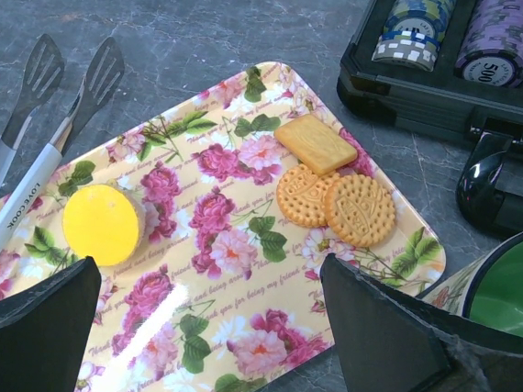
When the yellow biscuit near 306,137 is moved to the tray near 211,321, does it go right or left in the photo?
1. right 2. left
2
In the image, should the tray near 211,321 move up or down to reach the yellow biscuit near 306,137?
1. up 2. down
1
